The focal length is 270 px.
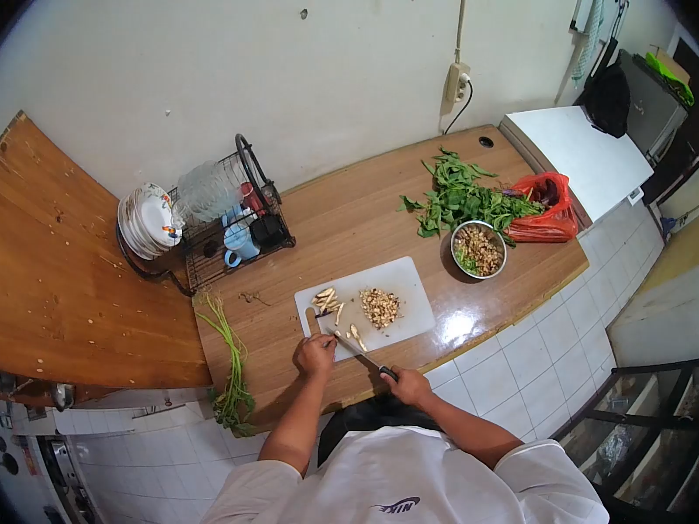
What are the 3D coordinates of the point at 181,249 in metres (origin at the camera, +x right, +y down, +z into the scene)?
(-0.626, -0.048, 0.861)

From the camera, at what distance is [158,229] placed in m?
0.59

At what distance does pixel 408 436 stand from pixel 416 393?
13.9 cm

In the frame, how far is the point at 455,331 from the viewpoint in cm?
71.3

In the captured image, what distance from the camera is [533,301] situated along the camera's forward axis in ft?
2.33

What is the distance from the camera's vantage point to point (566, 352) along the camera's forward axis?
3.972 ft

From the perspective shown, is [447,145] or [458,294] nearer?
[458,294]

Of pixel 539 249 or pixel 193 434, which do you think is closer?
pixel 539 249

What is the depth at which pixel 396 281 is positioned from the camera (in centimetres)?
77.1

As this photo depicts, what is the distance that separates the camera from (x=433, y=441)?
1.320 feet

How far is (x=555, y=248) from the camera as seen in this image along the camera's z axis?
2.424 ft

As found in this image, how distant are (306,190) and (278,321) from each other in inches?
17.86

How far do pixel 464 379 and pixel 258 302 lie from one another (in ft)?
3.81

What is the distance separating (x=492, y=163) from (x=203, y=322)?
3.950 ft

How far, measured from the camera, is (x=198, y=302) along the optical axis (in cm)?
81.4

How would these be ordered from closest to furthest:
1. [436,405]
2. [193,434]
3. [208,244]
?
[436,405] → [208,244] → [193,434]

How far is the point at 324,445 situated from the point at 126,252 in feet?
2.42

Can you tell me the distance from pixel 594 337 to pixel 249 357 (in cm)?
203.5

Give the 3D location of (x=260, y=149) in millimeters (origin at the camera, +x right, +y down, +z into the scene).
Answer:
(-271, -344, 737)

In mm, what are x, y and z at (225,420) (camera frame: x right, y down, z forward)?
(-393, 498, 674)

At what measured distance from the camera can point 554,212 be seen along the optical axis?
0.70 metres

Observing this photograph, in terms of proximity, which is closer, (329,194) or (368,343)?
(368,343)

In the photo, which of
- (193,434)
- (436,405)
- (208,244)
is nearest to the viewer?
(436,405)
